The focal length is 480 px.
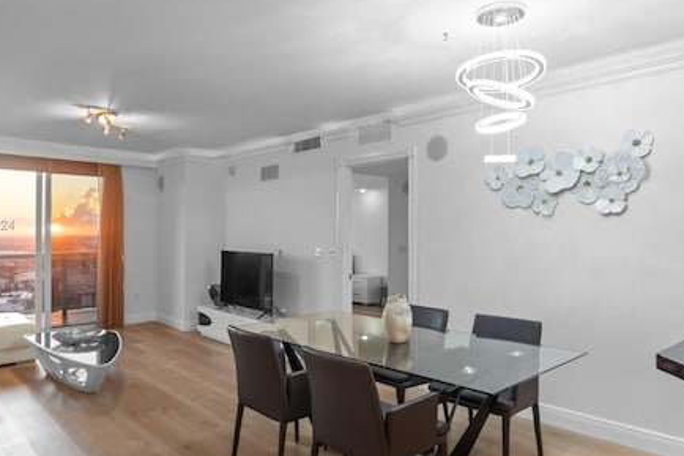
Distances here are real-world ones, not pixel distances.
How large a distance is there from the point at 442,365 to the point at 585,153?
191 cm

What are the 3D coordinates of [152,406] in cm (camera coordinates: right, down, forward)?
(-153, 143, 380)

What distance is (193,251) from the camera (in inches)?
262

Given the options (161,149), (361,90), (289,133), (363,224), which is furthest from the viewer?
(363,224)

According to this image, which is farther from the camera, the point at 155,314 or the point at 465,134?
the point at 155,314

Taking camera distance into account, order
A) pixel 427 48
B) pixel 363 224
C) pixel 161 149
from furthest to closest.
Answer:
pixel 363 224, pixel 161 149, pixel 427 48

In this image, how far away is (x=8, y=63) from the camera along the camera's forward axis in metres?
3.20

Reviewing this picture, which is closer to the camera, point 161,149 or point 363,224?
point 161,149

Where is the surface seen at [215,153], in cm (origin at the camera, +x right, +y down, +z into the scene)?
(-182, -106, 678)

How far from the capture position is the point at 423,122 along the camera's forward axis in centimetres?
438

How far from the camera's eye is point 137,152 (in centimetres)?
684

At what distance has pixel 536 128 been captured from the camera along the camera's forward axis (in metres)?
3.69

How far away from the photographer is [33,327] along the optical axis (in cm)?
513

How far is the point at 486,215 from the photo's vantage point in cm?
397

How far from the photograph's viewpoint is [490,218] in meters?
3.94

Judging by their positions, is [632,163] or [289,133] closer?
[632,163]

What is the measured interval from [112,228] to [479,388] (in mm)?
6075

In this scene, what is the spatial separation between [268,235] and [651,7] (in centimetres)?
460

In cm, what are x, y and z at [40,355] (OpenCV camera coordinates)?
(-287, 121, 444)

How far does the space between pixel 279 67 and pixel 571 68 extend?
2.02 metres

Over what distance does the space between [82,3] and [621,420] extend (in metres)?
4.08

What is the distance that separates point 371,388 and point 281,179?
13.6ft

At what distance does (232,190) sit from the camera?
682 cm
